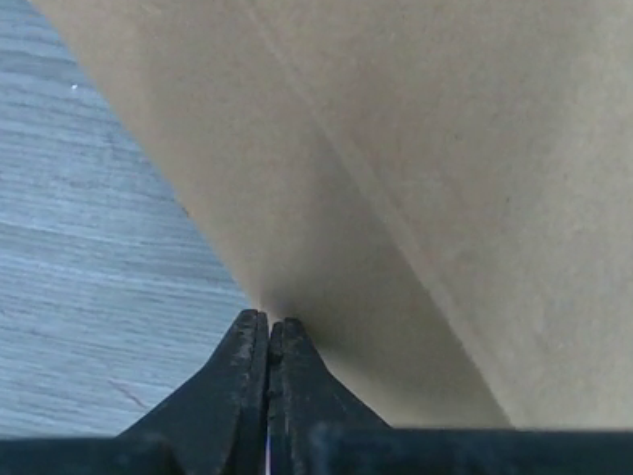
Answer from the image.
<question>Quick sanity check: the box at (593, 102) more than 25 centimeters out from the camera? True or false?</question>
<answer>False</answer>
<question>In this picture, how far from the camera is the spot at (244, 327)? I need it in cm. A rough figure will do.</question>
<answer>Roughly 13 centimeters from the viewpoint.</answer>
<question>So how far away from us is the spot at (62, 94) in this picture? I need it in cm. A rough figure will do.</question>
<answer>About 17 centimeters.</answer>
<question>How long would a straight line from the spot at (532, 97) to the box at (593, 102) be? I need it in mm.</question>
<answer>11 millimeters</answer>
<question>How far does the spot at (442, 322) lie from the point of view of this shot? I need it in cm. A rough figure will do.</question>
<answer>It's about 15 centimeters away.</answer>
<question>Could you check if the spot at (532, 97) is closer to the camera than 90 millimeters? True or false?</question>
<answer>False</answer>
